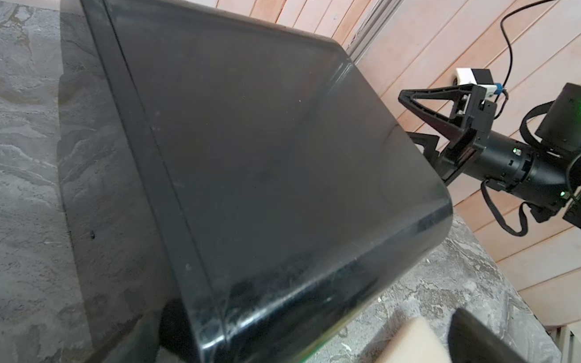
How far does point column 564, row 353 lie from the point of view of this shot? (in millimeters) A rough figure will do. Digits only.
Answer: 522
How far does point column 154, row 48 lie from the point of view of this shot? (in millimeters) A rough figure will do. Digits only.
Answer: 135
Find the depth of point column 282, row 242. (in millimeters) A rough figure will do. Digits only.
Answer: 114
camera to point column 285, row 296 distance pls
(in millimeters) A rough figure will do. Digits only.
Answer: 103
How far away from the viewer does point column 544, row 133 sit? (in millimeters) A rough figure will do. Digits only.
Answer: 309
